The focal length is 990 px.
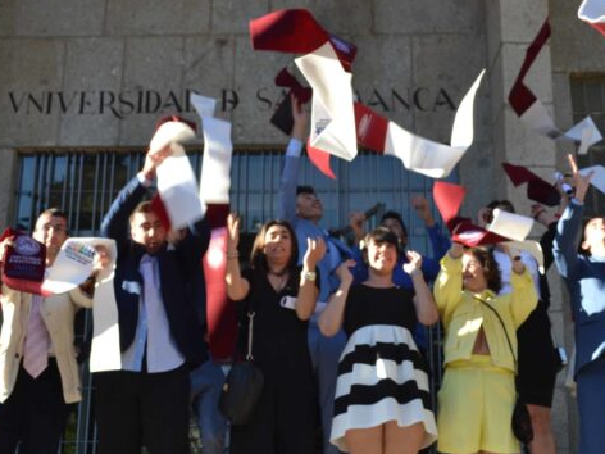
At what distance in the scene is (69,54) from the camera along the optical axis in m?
9.23

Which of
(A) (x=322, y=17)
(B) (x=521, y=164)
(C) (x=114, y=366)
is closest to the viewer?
(C) (x=114, y=366)

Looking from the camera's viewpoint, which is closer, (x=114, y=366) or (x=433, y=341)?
(x=114, y=366)

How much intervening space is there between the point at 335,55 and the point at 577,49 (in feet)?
13.1

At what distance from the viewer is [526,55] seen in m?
7.34

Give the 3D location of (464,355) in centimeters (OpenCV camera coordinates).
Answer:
(90, 71, 543)

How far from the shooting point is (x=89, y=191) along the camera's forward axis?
29.6 ft

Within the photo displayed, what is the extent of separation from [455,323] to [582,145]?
5.50 ft

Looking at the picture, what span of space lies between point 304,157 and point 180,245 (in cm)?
368

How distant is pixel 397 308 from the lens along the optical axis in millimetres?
5477

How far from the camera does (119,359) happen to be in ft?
17.3

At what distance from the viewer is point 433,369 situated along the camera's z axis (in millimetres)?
8380

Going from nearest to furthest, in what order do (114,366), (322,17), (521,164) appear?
(114,366)
(521,164)
(322,17)

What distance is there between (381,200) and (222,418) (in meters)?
3.22

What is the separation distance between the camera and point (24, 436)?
5.84m

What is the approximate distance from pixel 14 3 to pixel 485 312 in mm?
5935

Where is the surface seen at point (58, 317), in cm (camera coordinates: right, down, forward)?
(-144, 53, 593)

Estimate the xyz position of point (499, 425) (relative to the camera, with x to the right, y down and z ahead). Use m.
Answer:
(1.06, 1.07, 5.28)

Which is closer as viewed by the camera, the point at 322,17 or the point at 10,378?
the point at 10,378

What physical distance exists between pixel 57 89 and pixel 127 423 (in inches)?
184

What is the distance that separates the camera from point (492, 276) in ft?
18.8

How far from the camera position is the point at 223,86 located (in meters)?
9.06

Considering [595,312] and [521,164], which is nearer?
[595,312]
